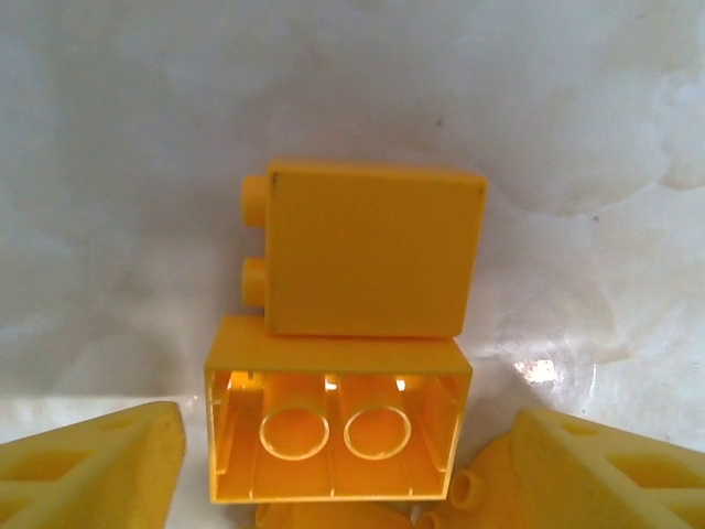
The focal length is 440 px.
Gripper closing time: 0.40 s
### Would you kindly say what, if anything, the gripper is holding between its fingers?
The gripper does not appear to be holding anything, as its fingers are apart.

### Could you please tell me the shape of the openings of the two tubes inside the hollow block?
Round

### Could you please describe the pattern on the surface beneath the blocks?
It is a pale, glossy surface with a cloudy, marble-like pattern.

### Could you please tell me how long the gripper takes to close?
0.40 s

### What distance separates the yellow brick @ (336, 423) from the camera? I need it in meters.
0.091 m

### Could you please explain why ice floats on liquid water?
Ice floats because it is less dense than liquid water.

